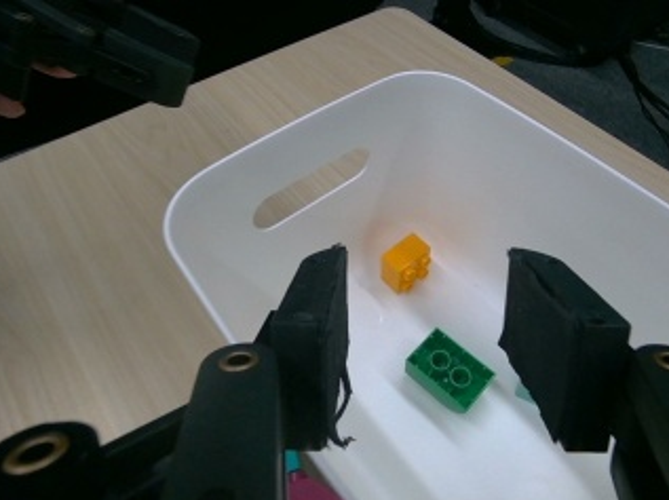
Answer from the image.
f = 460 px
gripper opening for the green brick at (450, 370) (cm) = 5
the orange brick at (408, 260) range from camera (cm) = 32
